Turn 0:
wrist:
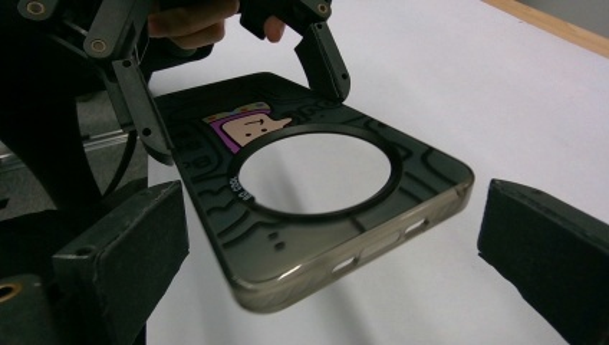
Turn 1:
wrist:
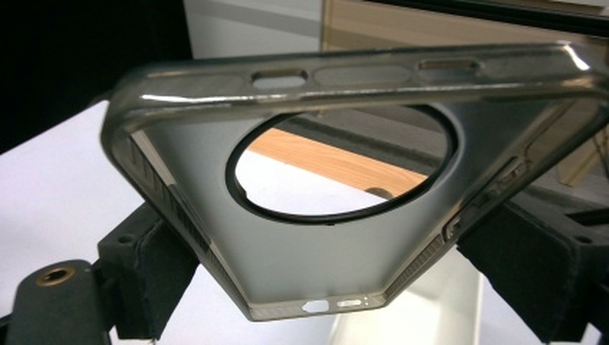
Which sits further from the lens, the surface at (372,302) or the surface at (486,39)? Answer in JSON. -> {"answer": "surface at (486,39)"}
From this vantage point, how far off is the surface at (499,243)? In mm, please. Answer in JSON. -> {"answer_mm": 79}
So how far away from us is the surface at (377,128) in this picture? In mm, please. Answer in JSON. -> {"answer_mm": 1654}
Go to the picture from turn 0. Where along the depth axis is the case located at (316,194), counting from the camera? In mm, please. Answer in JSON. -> {"answer_mm": 239}
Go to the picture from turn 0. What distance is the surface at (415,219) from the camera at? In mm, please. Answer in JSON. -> {"answer_mm": 71}
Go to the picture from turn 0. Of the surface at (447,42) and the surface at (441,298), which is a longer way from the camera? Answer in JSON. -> {"answer": "surface at (447,42)"}
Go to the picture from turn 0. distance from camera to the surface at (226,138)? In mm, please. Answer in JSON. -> {"answer_mm": 112}
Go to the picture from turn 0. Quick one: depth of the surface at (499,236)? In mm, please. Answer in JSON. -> {"answer_mm": 101}
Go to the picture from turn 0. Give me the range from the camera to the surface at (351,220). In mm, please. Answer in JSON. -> {"answer_mm": 69}
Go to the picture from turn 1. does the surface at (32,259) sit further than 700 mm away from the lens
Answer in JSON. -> {"answer": false}
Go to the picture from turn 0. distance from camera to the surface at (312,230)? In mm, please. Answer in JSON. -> {"answer_mm": 67}
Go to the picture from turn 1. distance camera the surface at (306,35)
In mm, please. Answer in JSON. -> {"answer_mm": 1449}
